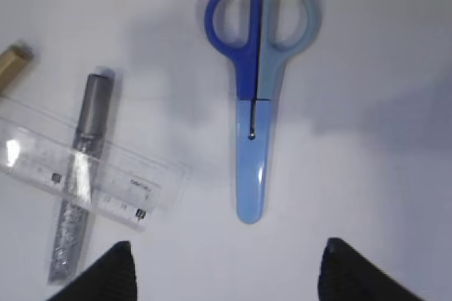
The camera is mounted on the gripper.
Operator question: how far should I jog the arm left/right and up/down to center on the blue scissors at <255, 115>?

right 1.7 cm and up 1.9 cm

how far forward must the claw go to be level with the blue scissors at <255, 115>

around 8.8 cm

